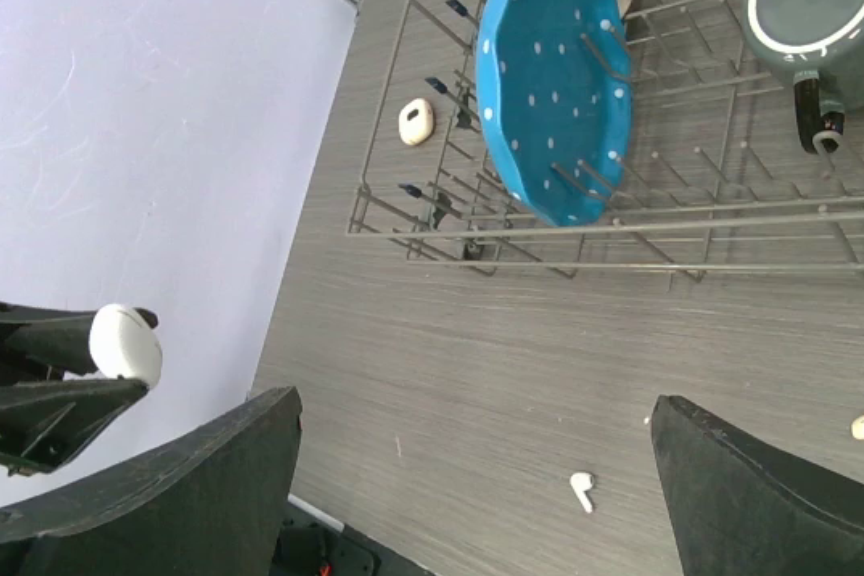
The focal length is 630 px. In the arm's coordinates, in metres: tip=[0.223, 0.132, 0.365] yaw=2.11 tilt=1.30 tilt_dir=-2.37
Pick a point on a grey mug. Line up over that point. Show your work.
Grey mug: at (839, 13)
Where the gripper would land: (820, 496)
Offset right in the image: about 0.077 m
Offset up in the image: about 0.243 m
Image right, in the arm's axes = (cos(yaw), sin(yaw)) = (cos(2.11), sin(2.11)) = (-0.513, 0.858)
Image up, in the arm's axes = (-sin(yaw), cos(yaw)) = (-0.858, -0.513)
Move = offset right * image right + offset up * image up = 0.077 * (-0.513, 0.858) + 0.243 * (-0.858, -0.513) = (-0.248, -0.059) m
Target = tip + move = (0.223, 0.132) + (-0.248, -0.059) = (-0.025, 0.073) m
Length of the move = sqrt((-0.248)^2 + (-0.059)^2) = 0.255 m
Lined up before moving (within 0.02 m)? 0.255 >= 0.02, so no
